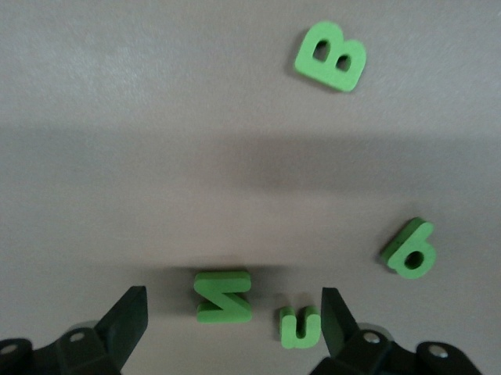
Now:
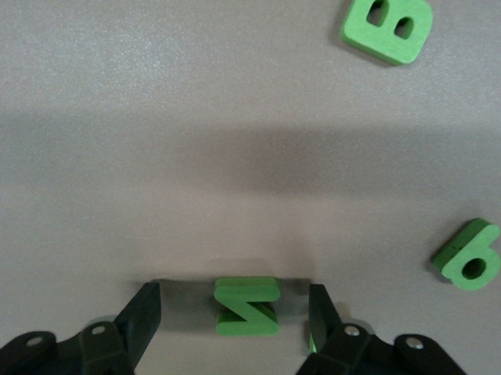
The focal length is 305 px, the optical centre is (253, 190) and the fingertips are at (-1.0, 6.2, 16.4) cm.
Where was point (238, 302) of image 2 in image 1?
[215, 293]
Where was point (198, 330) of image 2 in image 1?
[181, 319]
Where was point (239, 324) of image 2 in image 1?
[216, 312]
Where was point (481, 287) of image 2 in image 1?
[421, 275]
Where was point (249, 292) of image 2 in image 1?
[224, 284]
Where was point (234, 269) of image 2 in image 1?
[211, 264]
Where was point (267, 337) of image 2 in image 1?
[241, 323]
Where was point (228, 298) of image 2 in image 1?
[206, 290]
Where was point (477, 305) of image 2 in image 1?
[421, 291]
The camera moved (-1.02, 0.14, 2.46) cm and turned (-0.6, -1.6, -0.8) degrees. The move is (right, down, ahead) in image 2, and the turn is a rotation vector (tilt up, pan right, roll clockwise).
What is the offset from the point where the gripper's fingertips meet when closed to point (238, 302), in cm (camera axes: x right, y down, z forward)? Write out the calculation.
Match in image 1: (215, 293)
Lens distortion: small
Corrected for the turn = (215, 293) rotated by (0.6, 1.6, 0.8) degrees = (222, 289)
Parallax in x = 222 - 238 = -16 px
Pixels from centre = 222 - 253 = -31 px
Depth = (focal length * move right - pixels from centre * move ahead) / parallax = (305 * (-1.02) - (-31) * 2.46) / (-16) = (-311.1 - (-76.26)) / (-16) = -234.84 / (-16) = 14.7 cm
Right of the camera = (x - centre x) * depth / focal length = (238 - 253) * 14.7 / 305 = -0.7 cm
Down from the camera = (y - centre y) * depth / focal length = (302 - 190) * 14.7 / 305 = 5.4 cm
Offset = (right, down, depth) - fingertips = (-0.7, 5.4, 14.7) - (-1.0, 6.2, 16.4) = (0.3, -0.8, -1.7) cm
Between the fingers? yes
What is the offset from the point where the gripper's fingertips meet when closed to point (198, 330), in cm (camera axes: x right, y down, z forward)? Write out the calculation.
Match in image 1: (181, 319)
Lens distortion: small, but there's too little parallax to triangulate reliably
Depth: about 15.9 cm
Right of the camera = (x - centre x) * depth / focal length = (198 - 253) * 15.9 / 305 = -2.9 cm
Down from the camera = (y - centre y) * depth / focal length = (330 - 190) * 15.9 / 305 = 7.3 cm
Offset = (right, down, depth) - fingertips = (-2.9, 7.3, 15.9) - (-1.0, 6.2, 16.4) = (-1.9, 1.1, -0.5) cm
Between the fingers? maybe
